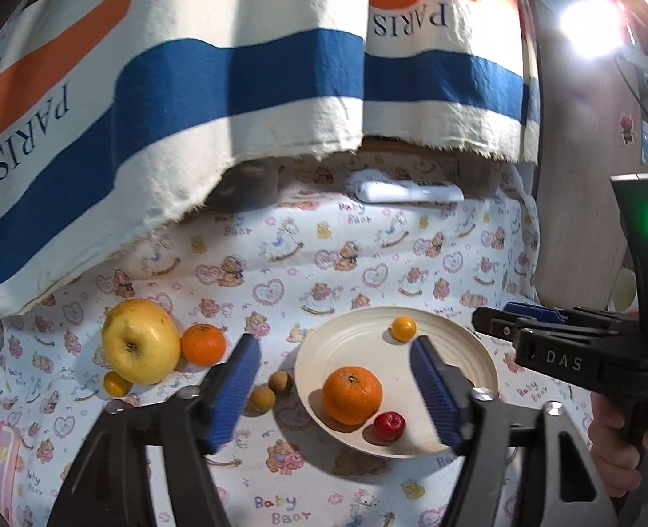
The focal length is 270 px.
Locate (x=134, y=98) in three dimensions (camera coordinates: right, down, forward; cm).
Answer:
(-11.3, -9.7, 11.0)

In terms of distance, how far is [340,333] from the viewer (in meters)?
0.295

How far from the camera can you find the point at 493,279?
37.1 centimetres

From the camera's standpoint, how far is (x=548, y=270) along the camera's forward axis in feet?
1.193

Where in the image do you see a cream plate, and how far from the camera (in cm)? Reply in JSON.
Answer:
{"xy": [450, 340], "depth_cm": 28.0}

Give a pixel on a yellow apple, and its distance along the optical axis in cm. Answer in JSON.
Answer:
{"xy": [140, 342], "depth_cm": 20.0}

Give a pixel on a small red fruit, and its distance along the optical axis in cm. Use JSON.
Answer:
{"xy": [390, 426], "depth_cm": 17.8}

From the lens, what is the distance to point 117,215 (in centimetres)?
15.4

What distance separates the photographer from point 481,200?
1.173 feet

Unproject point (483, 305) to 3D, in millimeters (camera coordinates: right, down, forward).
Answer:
(250, 65, 372)

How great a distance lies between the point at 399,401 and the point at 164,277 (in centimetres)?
26.7

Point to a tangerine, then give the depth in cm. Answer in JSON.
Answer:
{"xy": [203, 344], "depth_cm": 25.0}

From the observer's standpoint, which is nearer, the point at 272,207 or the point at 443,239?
the point at 272,207

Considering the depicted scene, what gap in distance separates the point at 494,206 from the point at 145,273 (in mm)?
485

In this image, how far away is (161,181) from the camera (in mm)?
134

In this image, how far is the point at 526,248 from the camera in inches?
15.83

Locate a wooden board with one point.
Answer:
(578, 149)

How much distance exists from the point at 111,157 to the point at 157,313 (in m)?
0.153

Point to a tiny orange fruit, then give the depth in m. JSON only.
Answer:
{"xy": [117, 383], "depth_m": 0.197}

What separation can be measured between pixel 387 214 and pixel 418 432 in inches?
9.15

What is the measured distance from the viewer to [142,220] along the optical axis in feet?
0.449

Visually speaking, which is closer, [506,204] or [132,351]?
[132,351]

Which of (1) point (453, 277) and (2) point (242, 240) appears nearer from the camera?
(2) point (242, 240)
